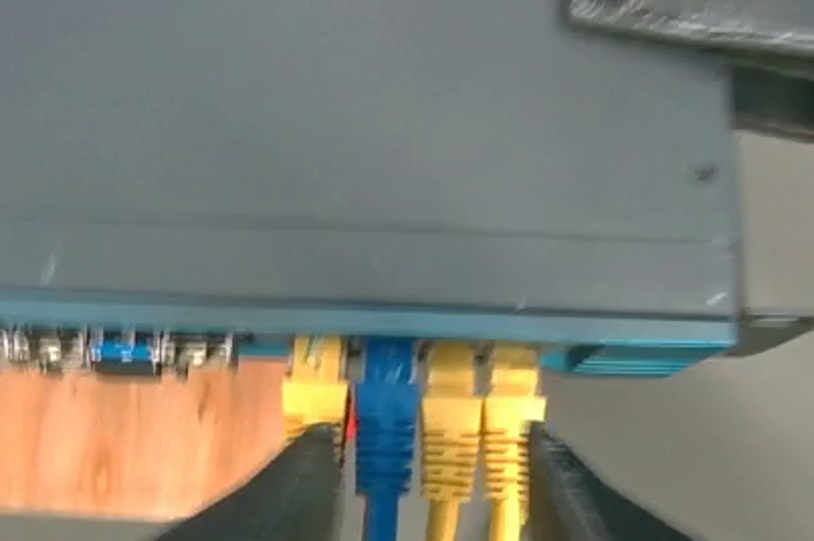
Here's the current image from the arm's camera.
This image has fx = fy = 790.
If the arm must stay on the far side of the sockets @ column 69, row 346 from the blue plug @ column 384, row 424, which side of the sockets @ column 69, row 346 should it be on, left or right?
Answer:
left
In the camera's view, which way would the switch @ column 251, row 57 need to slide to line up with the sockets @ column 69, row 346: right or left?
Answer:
left
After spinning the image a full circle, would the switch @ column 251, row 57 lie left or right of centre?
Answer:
left
